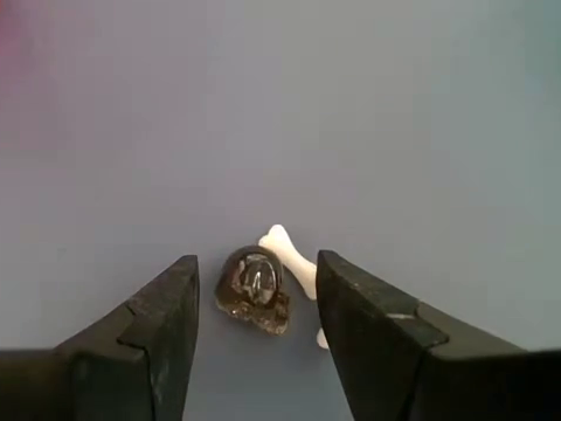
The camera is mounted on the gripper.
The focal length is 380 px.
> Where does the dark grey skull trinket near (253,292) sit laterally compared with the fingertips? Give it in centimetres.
0.3 left
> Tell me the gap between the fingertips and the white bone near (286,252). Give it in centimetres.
1.0
